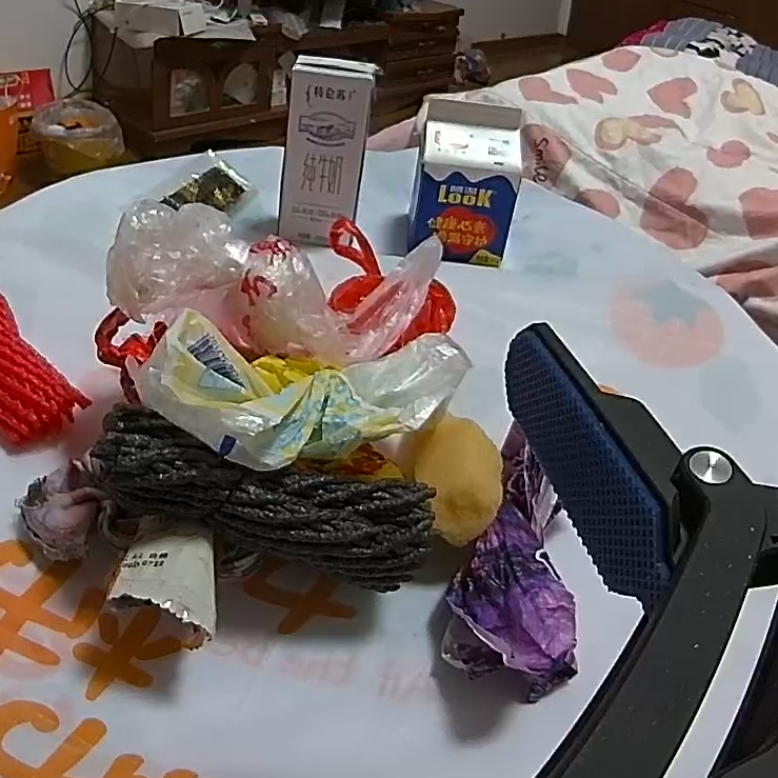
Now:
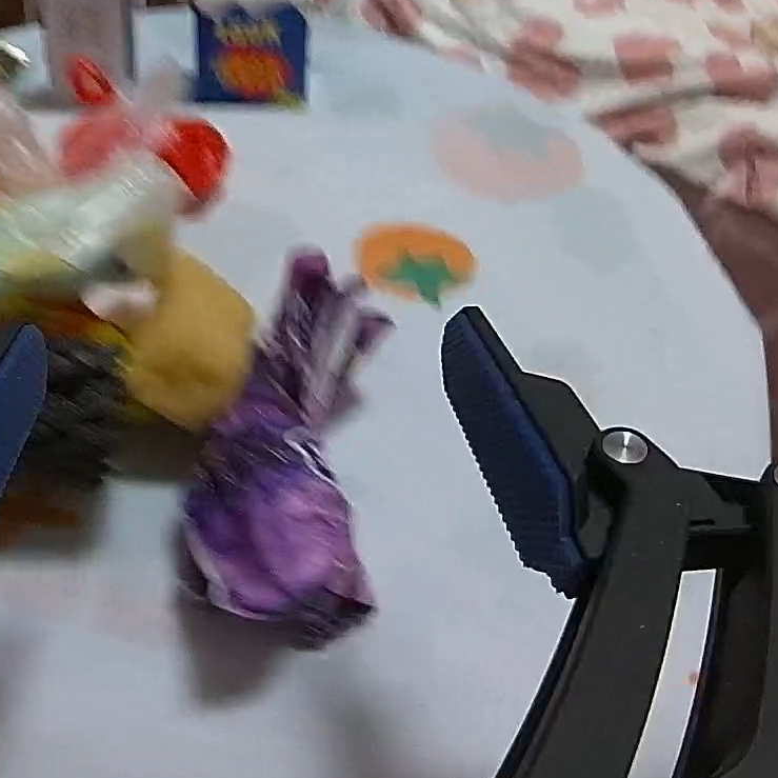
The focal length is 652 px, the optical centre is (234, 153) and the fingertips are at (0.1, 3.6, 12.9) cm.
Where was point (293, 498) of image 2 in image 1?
[545, 595]
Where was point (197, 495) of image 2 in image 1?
[454, 593]
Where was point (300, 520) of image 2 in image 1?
[552, 610]
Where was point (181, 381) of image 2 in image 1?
[460, 511]
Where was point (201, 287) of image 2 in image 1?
[473, 440]
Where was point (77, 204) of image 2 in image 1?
[403, 377]
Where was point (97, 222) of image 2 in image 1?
[423, 395]
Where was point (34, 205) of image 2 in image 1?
[364, 374]
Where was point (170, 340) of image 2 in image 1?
[458, 482]
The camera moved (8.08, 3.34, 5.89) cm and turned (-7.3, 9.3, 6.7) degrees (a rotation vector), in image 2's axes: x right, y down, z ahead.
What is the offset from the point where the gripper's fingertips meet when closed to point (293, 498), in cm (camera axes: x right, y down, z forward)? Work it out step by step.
Match in image 1: (545, 595)
Lens distortion: too large to triangulate
Depth by eye: about 14.6 cm
Right of the camera: about 1.5 cm
Down from the camera: about 8.6 cm
Offset = (right, down, depth) - fingertips = (1.5, 8.6, 14.6) - (0.1, 3.6, 12.9) = (1.4, 5.0, 1.7) cm
Between the fingers? no
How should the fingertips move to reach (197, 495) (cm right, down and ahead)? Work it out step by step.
Match in image 1: (454, 593)
Lens distortion: too large to triangulate
Depth by eye: about 16.7 cm
Right of the camera: about -1.0 cm
Down from the camera: about 9.7 cm
Offset = (right, down, depth) - fingertips = (-1.0, 9.7, 16.7) - (0.1, 3.6, 12.9) = (-1.1, 6.1, 3.8) cm
Between the fingers? no
